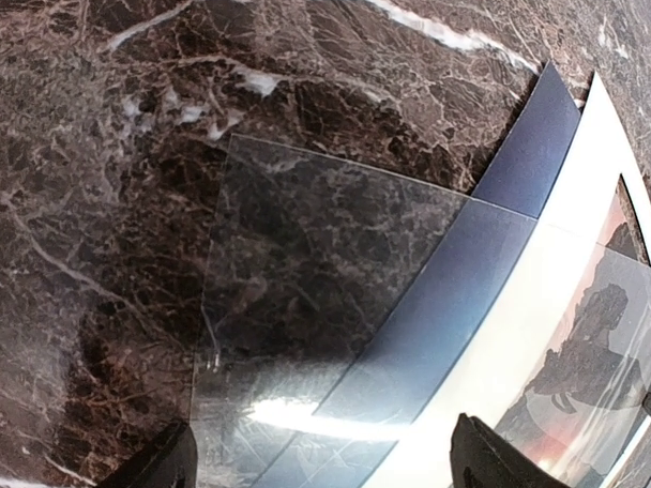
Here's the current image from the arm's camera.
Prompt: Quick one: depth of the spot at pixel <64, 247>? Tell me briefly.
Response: Somewhere near 7.4 cm.

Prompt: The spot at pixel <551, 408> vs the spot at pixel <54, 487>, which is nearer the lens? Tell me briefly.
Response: The spot at pixel <54, 487> is closer to the camera.

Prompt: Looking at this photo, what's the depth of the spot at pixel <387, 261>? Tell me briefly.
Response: Estimated at 10.6 cm.

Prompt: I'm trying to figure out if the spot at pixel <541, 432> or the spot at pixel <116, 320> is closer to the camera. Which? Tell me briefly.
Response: The spot at pixel <116, 320>, by the look of it.

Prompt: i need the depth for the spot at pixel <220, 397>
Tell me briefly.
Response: Roughly 9.4 cm.

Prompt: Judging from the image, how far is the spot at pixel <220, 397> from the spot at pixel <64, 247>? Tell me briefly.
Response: ~5.8 cm

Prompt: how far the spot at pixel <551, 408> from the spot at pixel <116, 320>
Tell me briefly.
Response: My estimate is 20.6 cm.

